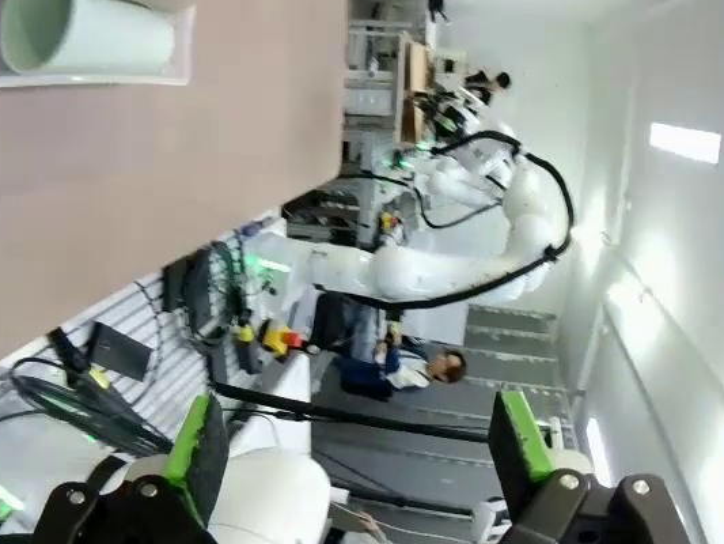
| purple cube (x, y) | no purple cube in this image |
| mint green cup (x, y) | column 79, row 27 |
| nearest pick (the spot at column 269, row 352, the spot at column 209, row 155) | spot at column 209, row 155 |
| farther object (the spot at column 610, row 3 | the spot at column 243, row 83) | spot at column 610, row 3 |
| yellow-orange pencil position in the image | not in frame |
